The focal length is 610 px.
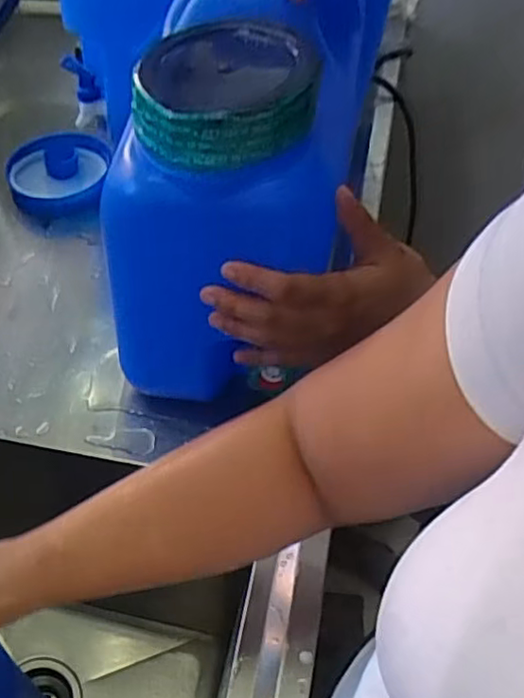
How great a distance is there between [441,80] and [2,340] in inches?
29.75

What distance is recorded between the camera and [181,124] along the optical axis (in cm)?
40.2

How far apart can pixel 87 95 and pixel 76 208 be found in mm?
141

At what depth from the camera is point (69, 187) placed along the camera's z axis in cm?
77.7

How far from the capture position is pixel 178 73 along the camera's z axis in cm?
41.4

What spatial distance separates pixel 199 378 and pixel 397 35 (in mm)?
717

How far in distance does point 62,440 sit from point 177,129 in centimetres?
26.7

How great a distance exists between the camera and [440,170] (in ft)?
3.76

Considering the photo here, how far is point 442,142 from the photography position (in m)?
1.13

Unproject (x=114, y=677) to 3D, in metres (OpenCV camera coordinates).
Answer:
(-0.190, 0.433, 0.721)

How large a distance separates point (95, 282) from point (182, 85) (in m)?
0.32

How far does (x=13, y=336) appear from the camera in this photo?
61.3 cm

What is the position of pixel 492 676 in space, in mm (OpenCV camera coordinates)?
(69, 100, 188)

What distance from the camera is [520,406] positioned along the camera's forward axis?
25.7 centimetres

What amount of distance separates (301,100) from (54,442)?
30.9 cm

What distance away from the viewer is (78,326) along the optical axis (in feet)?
2.08

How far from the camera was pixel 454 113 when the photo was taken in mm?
1116

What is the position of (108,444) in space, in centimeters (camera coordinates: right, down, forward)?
(-13.8, 8.4, 53.4)
